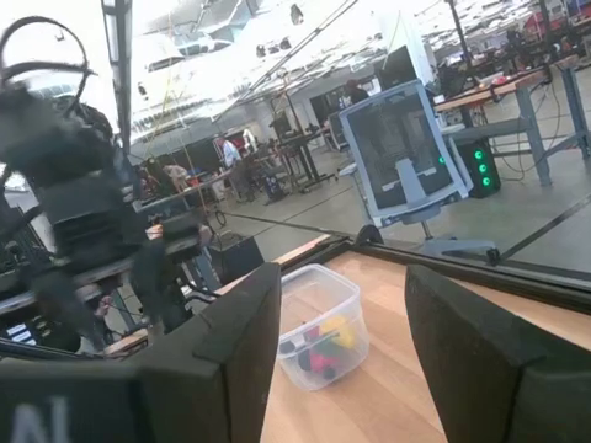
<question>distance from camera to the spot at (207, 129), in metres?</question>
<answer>Estimated at 5.016 metres.</answer>
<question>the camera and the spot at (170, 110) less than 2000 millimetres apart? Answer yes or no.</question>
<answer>no</answer>
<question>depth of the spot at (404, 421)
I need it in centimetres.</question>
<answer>Its depth is about 35.8 centimetres.</answer>
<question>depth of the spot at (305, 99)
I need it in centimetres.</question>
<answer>Approximately 511.0 centimetres.</answer>
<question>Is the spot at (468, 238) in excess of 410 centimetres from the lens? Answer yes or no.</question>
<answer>no</answer>
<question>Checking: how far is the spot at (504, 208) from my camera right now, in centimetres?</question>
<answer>I'd estimate 310.1 centimetres.</answer>
